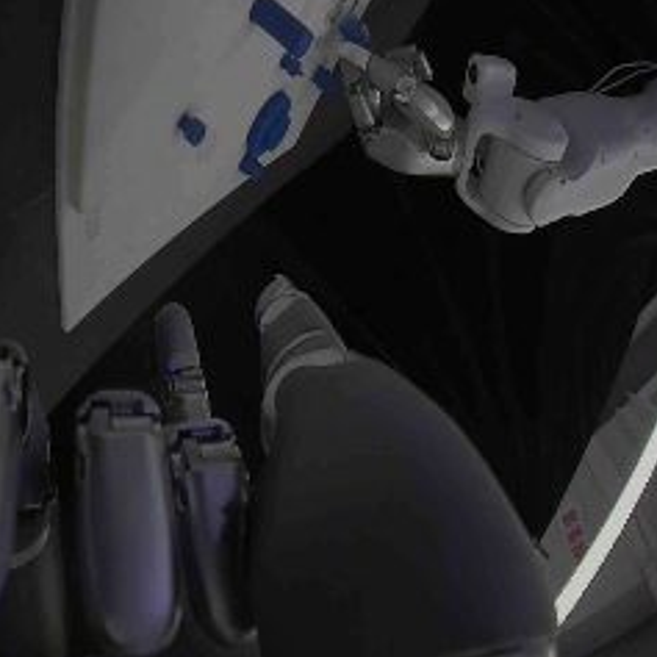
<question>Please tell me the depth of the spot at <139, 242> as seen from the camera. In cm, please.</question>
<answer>27.6</answer>
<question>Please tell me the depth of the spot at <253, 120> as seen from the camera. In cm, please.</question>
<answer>33.9</answer>
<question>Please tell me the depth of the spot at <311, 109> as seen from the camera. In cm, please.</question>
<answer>48.1</answer>
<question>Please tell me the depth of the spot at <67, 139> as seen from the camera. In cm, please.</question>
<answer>14.2</answer>
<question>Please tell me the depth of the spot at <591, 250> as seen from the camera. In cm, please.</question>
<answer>103.3</answer>
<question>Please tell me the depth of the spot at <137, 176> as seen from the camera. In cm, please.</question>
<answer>19.3</answer>
